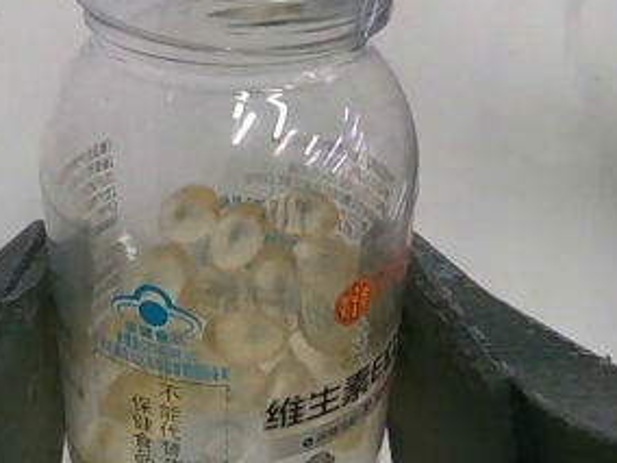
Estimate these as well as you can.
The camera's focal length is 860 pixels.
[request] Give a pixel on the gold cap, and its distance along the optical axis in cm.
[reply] I can't tell, because I don't see any gold cap.
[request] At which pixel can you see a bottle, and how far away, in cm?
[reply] x=233, y=372, 10.4 centimetres
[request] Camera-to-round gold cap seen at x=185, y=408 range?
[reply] I can't find the round gold cap in this picture.
